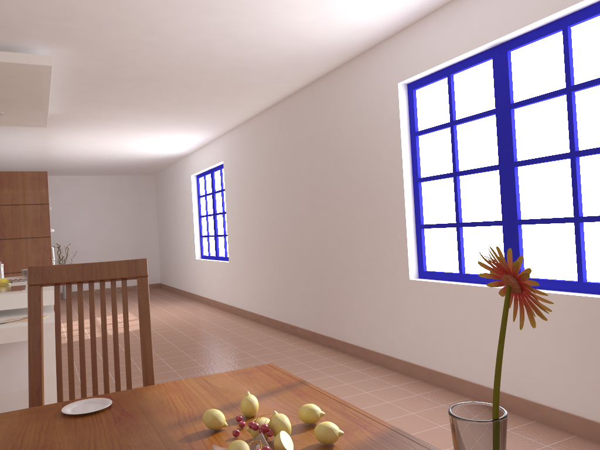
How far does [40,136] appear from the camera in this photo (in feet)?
21.8

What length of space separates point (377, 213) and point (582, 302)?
1777 mm

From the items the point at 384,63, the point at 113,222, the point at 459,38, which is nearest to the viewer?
the point at 459,38

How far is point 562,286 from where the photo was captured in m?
2.77

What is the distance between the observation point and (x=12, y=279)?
5072mm

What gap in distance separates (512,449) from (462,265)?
4.03 feet

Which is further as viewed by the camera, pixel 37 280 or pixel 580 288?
pixel 580 288

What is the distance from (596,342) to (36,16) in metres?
3.59

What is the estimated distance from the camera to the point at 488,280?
127 inches

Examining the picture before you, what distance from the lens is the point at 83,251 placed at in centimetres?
1083

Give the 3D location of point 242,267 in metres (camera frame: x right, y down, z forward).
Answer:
(-0.75, 0.56, 6.84)

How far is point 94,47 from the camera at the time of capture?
370 centimetres

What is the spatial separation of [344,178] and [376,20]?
140 cm

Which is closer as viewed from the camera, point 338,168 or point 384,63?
point 384,63

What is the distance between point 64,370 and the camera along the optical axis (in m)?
4.58

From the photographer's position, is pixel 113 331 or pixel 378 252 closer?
pixel 113 331

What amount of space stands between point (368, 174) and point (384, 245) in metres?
0.59

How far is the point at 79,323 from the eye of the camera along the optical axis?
1.51m

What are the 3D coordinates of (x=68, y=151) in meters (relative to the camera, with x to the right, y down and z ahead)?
(-3.51, -1.11, 7.88)

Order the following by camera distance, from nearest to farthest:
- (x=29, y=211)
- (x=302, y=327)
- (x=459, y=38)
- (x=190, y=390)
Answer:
(x=190, y=390), (x=459, y=38), (x=302, y=327), (x=29, y=211)

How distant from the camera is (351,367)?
4.13 meters

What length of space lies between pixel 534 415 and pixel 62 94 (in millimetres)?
4590

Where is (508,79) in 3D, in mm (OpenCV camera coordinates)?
(1211, -843, 3022)
